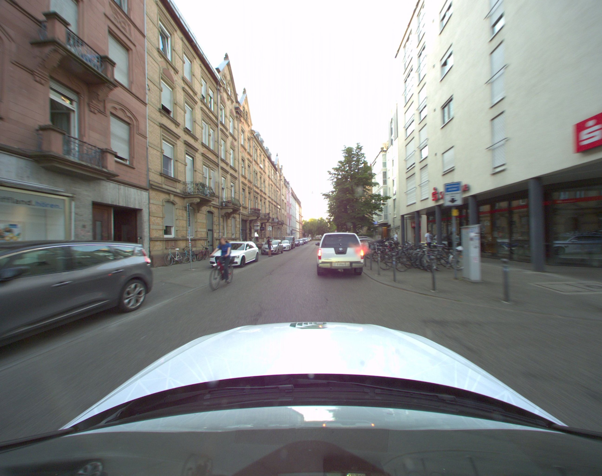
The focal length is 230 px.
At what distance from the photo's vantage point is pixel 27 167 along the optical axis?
6.94 meters

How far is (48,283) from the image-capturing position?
11.7ft

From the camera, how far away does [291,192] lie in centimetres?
7036

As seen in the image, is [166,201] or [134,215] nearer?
[134,215]

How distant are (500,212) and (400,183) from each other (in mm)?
9466

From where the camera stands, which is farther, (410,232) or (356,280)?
(410,232)

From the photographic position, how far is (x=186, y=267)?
40.8 ft

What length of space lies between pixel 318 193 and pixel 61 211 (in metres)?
24.7

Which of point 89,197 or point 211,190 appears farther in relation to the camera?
point 211,190

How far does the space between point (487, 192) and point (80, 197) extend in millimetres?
17308

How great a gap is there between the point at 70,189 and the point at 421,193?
18733 mm

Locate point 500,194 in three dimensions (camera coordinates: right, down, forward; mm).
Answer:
(9746, -2077, 11232)

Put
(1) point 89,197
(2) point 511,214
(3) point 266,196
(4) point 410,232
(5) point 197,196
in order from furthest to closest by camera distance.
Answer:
(3) point 266,196
(4) point 410,232
(5) point 197,196
(2) point 511,214
(1) point 89,197

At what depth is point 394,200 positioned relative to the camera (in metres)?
30.8

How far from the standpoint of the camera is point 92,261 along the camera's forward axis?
490 cm

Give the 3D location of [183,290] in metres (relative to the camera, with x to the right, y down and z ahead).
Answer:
(-3.87, 1.69, 7.18)

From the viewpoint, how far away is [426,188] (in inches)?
612

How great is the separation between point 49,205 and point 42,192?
440 mm

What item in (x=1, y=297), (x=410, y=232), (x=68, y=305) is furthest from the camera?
(x=410, y=232)

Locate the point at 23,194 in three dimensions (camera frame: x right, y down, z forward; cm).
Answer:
(-857, -127, 684)

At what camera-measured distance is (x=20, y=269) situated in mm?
3208

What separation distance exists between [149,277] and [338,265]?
5.89 metres

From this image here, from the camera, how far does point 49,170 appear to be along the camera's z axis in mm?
7503
